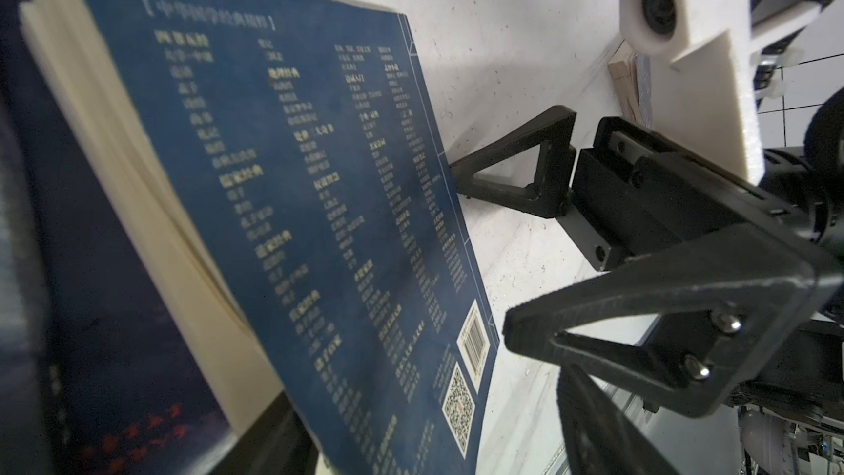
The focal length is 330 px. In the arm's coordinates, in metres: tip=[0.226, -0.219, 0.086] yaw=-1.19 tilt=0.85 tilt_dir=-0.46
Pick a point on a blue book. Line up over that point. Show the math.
Blue book: pixel (241, 95)
Going straight down, the gripper lands at: (402, 358)
Error right in the picture ~ -0.049 m
Error up in the picture ~ 0.072 m
Picture right, in the arm's axes = (cos(yaw), sin(yaw)) = (cos(-1.19), sin(-1.19)) = (0.372, -0.928)
Picture up, in the arm's axes = (-sin(yaw), cos(yaw)) = (0.928, 0.372)
Move = error right * picture right + error up * picture up = -0.049 * (0.372, -0.928) + 0.072 * (0.928, 0.372) = (0.049, 0.072) m
Target = tip + move = (0.226, -0.219) + (0.049, 0.072) = (0.275, -0.147) m
Distance to move = sqrt(0.049**2 + 0.072**2) = 0.087 m
Already lined up (within 0.02 m)? 0.087 >= 0.02, so no
